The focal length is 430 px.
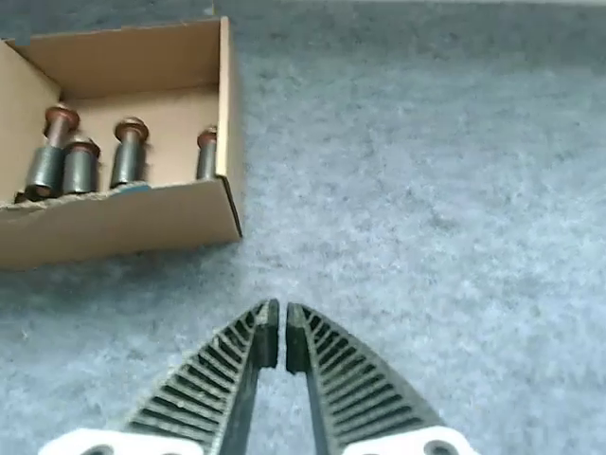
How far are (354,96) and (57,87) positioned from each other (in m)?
0.21

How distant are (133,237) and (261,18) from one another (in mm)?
254

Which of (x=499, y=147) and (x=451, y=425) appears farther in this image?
(x=499, y=147)

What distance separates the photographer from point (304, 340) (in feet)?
0.37

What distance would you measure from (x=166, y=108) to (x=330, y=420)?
0.27 metres

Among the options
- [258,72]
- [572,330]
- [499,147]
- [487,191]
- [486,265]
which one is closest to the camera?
[572,330]

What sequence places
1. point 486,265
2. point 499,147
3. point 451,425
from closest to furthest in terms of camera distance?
point 451,425
point 486,265
point 499,147

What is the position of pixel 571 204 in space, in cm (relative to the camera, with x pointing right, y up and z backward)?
(13.9, 1.3, -23.1)

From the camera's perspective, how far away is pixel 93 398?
180 millimetres

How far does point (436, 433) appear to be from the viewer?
0.07 m

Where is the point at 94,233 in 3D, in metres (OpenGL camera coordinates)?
(-0.106, -0.003, -0.208)

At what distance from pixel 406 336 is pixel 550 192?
122 millimetres

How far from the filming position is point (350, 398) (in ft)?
0.28

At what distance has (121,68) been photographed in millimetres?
298

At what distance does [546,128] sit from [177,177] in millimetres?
231

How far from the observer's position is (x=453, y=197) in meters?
0.24

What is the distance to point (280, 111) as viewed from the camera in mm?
295

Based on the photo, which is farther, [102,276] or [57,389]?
[102,276]

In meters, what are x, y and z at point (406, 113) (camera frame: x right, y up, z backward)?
(0.062, 0.077, -0.286)

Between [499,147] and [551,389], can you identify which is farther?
[499,147]

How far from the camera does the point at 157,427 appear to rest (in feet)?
0.26

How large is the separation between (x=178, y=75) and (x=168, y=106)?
0.03m

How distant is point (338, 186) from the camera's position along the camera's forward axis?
24.8cm
